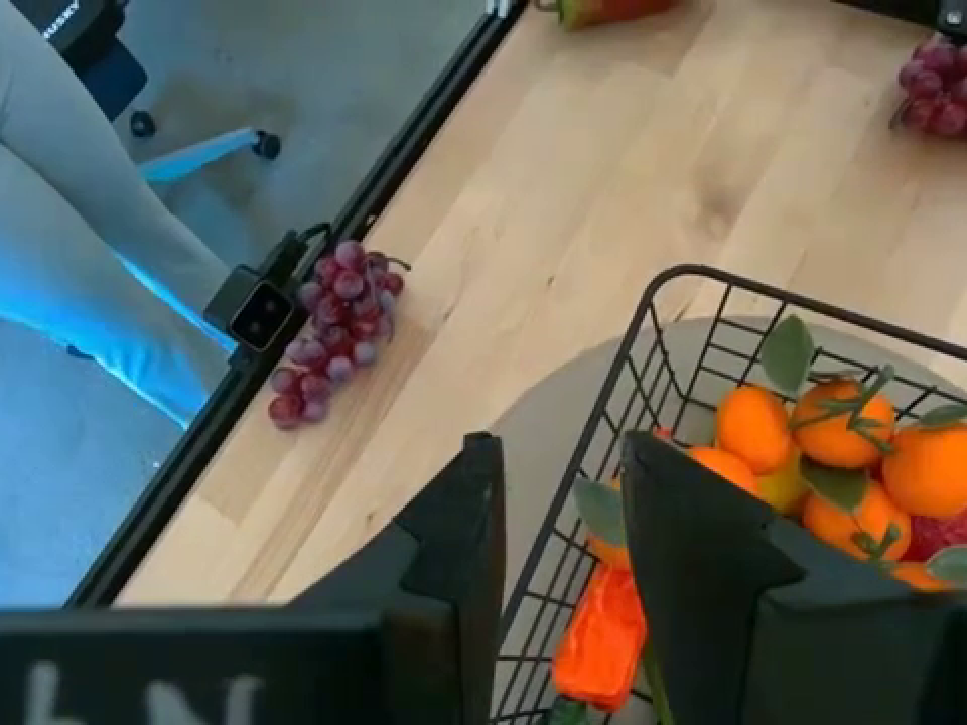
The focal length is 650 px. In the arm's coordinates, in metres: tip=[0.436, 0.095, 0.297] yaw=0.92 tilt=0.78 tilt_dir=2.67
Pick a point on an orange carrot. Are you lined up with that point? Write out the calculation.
Orange carrot: pixel (603, 625)
Where the gripper would land, going straight down: (592, 582)
Offset right in the picture ≈ 0.004 m
Offset up in the picture ≈ -0.021 m
Picture right, in the arm's axes = (cos(yaw), sin(yaw)) = (cos(0.92), sin(0.92)) = (0.606, 0.796)
Picture up, in the arm's axes = (-sin(yaw), cos(yaw)) = (-0.796, 0.606)
Move = offset right * picture right + offset up * picture up = 0.004 * (0.606, 0.796) + (-0.021) * (-0.796, 0.606) = (0.019, -0.010) m
Goal = tip + move = (0.436, 0.095) + (0.019, -0.010) = (0.455, 0.085) m
Distance to move = sqrt(0.019^2 + (-0.010)^2) = 0.021 m
Lined up (within 0.02 m)? 0.021 >= 0.02, so no
